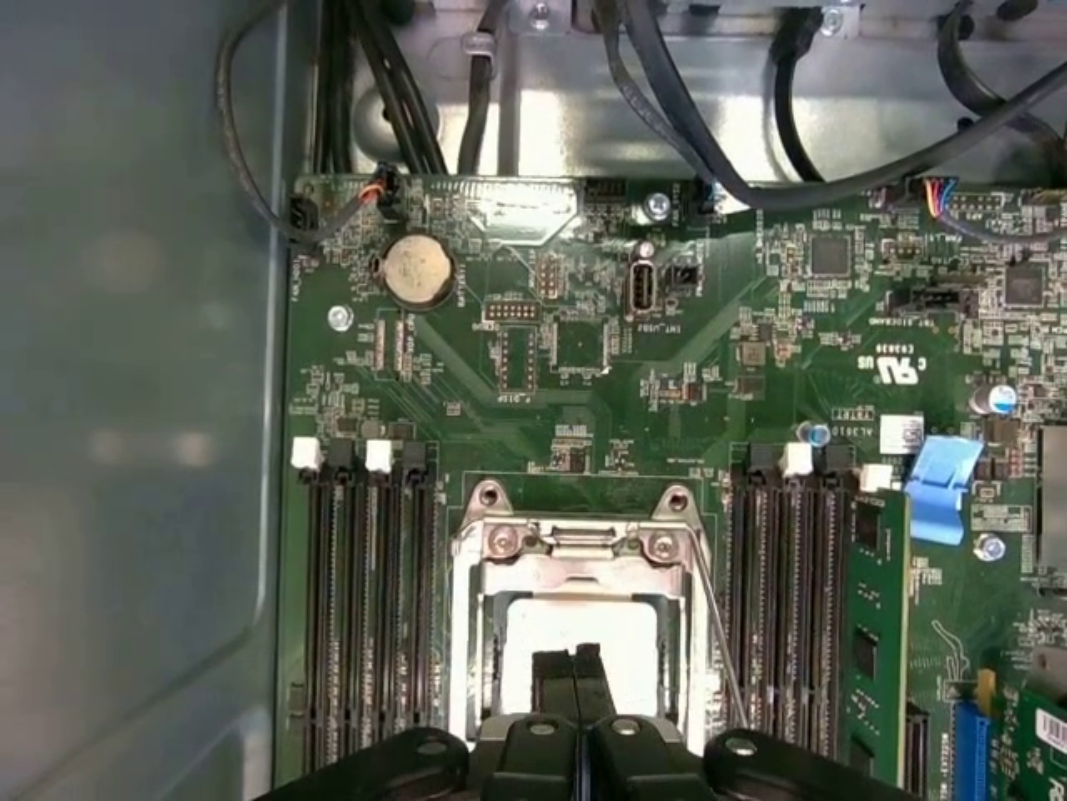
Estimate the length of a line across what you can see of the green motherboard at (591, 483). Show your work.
Real size ~ 22.6 cm
Opposite edges: (284, 476), (1044, 495)
Size in pixels = sqrt((1044 - 284)**2 + (495 - 476)**2) = 760 px
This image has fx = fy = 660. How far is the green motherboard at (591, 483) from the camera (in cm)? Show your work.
Depth = focal length * real size / size in pixels = 660 * 22.6 / 760 = 19.6 cm
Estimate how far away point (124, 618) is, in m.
0.129
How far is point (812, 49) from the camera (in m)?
0.210
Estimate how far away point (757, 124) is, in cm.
21.1
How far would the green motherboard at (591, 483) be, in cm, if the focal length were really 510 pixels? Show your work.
Depth = focal length * real size / size in pixels = 510 * 22.6 / 760 = 15.2 cm
